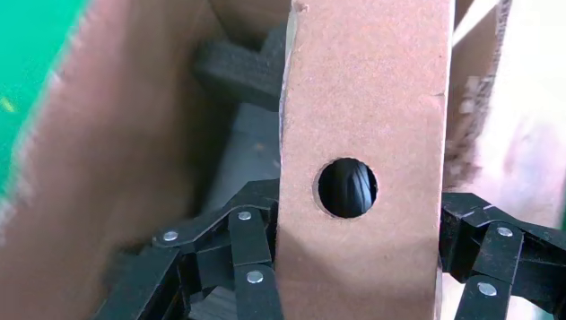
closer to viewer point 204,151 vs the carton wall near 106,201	carton wall near 106,201
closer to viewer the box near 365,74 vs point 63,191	box near 365,74
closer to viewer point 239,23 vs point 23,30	point 239,23
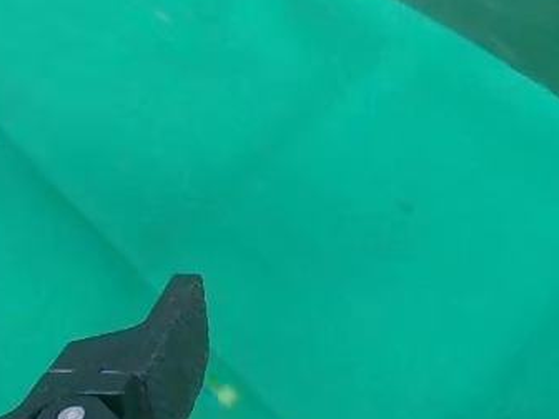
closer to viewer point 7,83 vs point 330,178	point 330,178
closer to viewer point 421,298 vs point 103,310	point 421,298
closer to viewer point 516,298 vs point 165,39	point 516,298
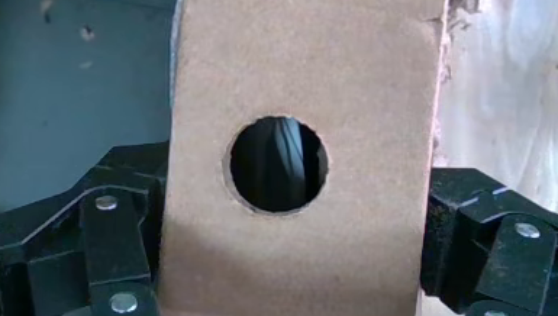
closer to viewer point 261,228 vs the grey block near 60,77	point 261,228
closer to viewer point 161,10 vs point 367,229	point 367,229
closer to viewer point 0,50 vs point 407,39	point 407,39
